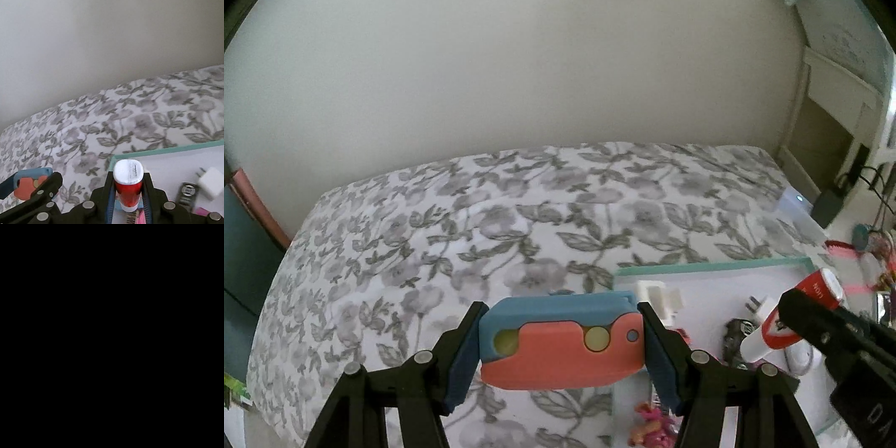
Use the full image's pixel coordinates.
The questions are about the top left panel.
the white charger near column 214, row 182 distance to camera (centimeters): 17.5
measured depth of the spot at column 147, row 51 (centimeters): 46.8
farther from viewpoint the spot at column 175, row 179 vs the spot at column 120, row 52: spot at column 120, row 52
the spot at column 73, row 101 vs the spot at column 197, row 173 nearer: spot at column 197, row 173
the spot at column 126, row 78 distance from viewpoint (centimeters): 54.2
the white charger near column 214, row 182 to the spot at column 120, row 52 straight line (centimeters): 45.7
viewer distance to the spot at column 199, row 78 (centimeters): 39.7
